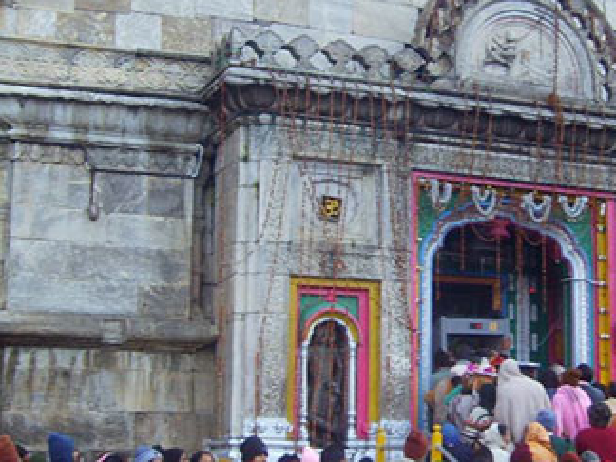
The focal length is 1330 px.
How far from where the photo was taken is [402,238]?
17192mm

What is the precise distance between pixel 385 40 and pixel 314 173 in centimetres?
271

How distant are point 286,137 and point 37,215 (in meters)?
3.30

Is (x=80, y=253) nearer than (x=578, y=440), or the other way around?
(x=578, y=440)

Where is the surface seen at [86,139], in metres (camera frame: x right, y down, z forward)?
(-2.85, -1.18, 17.35)

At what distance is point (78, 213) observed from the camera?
17.3 metres

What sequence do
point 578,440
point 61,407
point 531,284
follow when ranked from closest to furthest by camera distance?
point 578,440
point 61,407
point 531,284

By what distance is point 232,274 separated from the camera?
16.6 m

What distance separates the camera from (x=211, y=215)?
1773cm

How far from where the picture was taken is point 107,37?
17627mm

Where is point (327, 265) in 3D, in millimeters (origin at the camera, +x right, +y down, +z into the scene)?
(253, 430, 16725)

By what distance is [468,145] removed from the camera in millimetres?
17750

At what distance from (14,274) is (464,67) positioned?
656 cm

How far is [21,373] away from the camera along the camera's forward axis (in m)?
16.6

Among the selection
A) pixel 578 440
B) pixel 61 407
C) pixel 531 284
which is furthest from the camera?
pixel 531 284

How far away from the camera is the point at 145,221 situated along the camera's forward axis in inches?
689

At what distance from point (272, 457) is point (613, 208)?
20.5ft

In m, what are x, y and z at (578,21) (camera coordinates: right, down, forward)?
(3.89, -3.01, 18.88)

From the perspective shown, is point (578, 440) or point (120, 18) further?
point (120, 18)

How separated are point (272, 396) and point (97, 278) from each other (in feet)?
9.34

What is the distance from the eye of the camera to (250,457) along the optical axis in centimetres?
1129

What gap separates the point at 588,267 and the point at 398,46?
4.09 m
